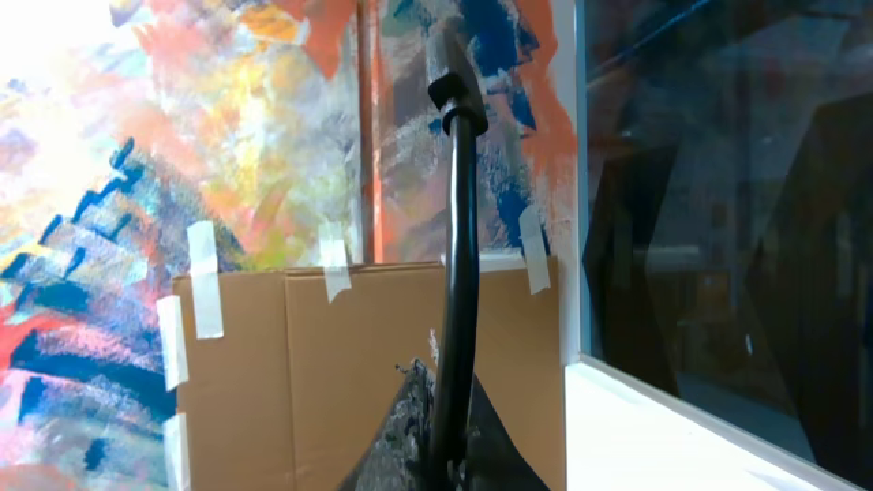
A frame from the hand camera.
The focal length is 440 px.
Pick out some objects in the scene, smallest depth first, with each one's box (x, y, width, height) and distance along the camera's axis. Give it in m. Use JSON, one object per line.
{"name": "glass window", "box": [584, 0, 289, 487], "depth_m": 0.642}
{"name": "colorful abstract painting", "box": [0, 0, 361, 490], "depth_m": 0.839}
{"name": "brown cardboard sheet", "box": [175, 265, 390, 226], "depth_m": 0.908}
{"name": "colorful abstract painting", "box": [368, 0, 209, 262], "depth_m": 1.002}

